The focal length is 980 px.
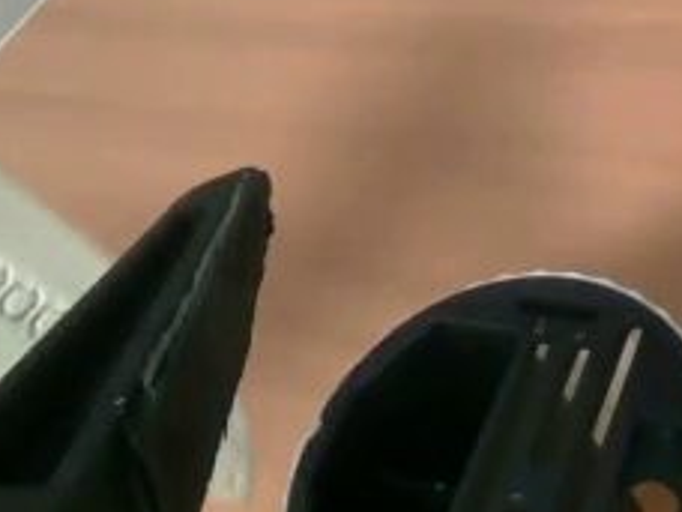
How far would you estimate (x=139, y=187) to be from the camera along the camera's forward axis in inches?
35.87

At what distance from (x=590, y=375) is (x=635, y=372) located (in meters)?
0.015

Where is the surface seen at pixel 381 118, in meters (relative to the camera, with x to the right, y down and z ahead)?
(0.035, -0.112, 0.802)

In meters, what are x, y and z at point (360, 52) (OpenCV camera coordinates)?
(0.019, -0.179, 0.875)

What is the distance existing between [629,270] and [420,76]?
29.9 cm

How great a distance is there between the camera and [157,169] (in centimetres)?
91.9

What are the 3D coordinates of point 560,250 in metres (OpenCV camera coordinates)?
(0.141, -0.004, 0.621)

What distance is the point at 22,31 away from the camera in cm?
116.1

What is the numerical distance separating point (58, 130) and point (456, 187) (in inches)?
19.01

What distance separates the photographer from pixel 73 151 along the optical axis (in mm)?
994

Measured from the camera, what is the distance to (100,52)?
3.573ft

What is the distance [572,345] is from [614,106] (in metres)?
0.401

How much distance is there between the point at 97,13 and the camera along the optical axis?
3.753 ft

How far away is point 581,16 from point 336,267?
0.910 ft

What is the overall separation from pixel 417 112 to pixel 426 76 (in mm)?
41

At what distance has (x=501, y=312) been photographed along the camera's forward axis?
0.344 metres

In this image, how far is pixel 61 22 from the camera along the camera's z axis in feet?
3.865

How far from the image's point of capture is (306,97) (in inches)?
34.38
